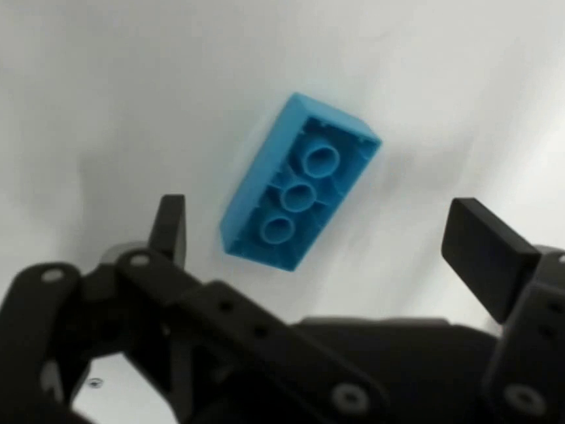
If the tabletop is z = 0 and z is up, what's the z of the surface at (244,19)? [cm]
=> 0.0 centimeters.
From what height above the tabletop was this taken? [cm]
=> 17.1 centimeters.
